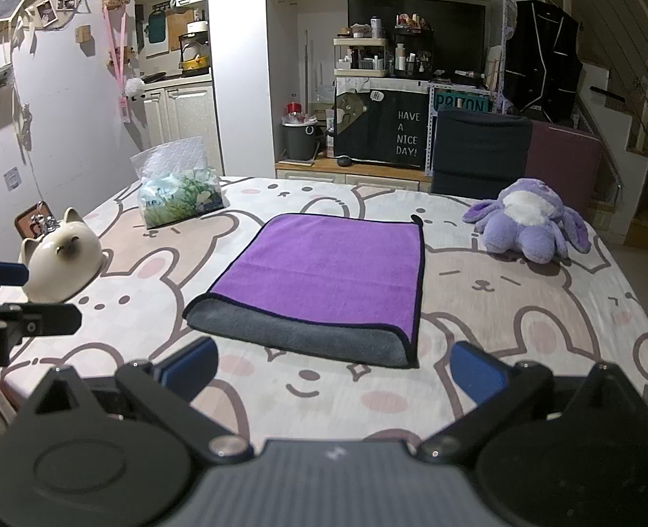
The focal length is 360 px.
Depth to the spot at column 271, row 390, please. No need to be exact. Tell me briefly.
Approximately 37 centimetres.
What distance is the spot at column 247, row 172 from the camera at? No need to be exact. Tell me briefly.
It's about 256 centimetres away.
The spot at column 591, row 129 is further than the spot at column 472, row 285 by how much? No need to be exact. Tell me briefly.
About 113 centimetres.
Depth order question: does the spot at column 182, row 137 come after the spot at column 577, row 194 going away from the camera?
yes
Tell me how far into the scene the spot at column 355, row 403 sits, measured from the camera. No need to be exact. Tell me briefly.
36 centimetres or so.
